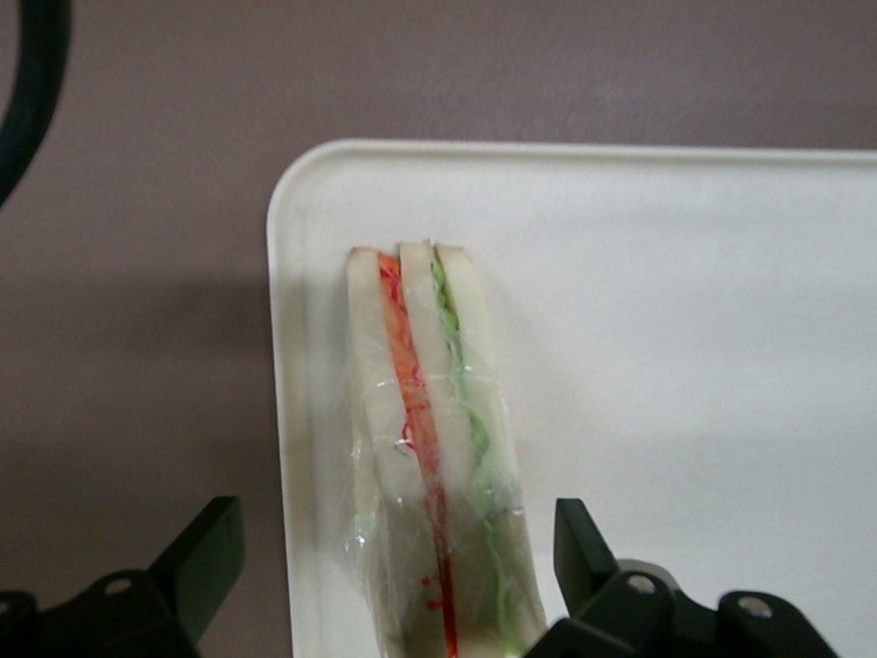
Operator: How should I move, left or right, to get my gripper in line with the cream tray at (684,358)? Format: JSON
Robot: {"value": "right"}
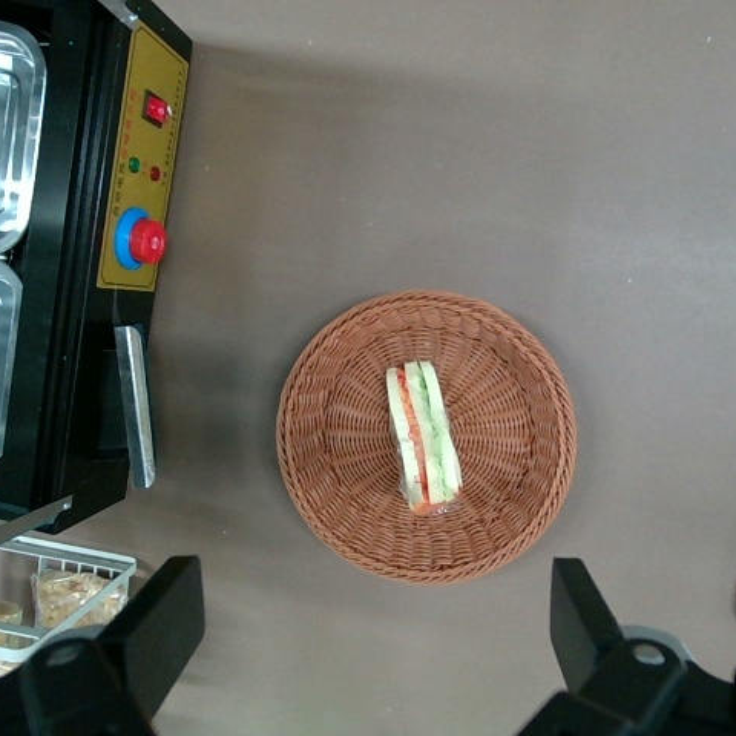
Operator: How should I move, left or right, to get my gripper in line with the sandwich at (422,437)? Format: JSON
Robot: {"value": "right"}
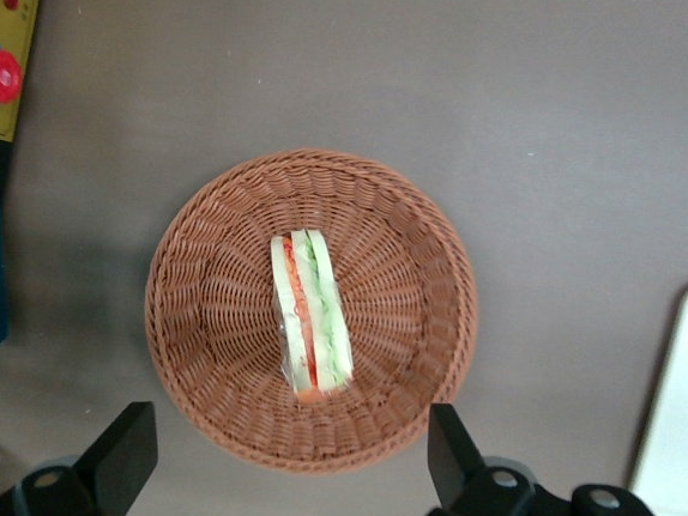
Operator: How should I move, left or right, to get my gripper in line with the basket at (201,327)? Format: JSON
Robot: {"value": "left"}
